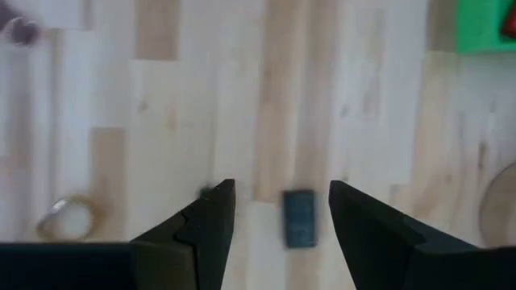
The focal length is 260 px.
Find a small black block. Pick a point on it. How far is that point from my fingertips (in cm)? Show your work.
Where the fingertips would meet: pixel (284, 190), depth ≈ 10.9 cm
Small black block: pixel (300, 217), depth ≈ 27.8 cm
Forward = object depth − fingertip depth = 27.8 − 10.9 = 16.9 cm
Right of the fingertips ≈ 3.4 cm
Down from the fingertips ≈ 5.8 cm
Straight-line distance = √(forward² + right² + down²) = √(16.9² + 3.4² + 5.8²) = 18.2 cm
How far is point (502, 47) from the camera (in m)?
0.236
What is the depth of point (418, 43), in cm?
28.3
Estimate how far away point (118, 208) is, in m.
0.288
